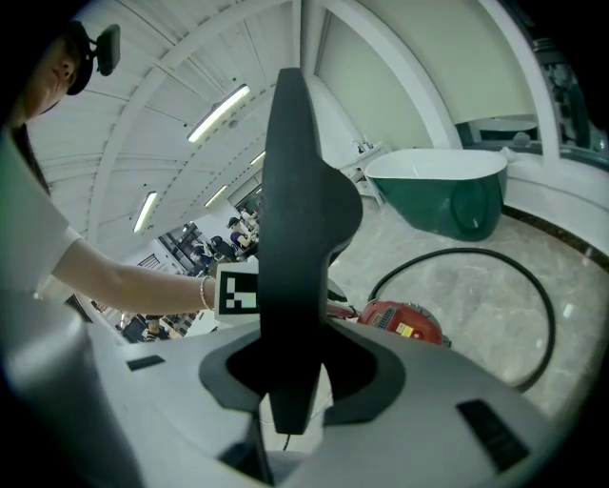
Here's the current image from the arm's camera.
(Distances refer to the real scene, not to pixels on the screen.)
distance the spot at <380, 264> and the spot at <289, 125>
About 1303 mm apart.
Are the camera and the spot at <246, 119> more than 1000 mm apart?
yes
Which has the lower depth value, the spot at <289, 125> or the spot at <261, 146>?
The spot at <289, 125> is nearer the lens.
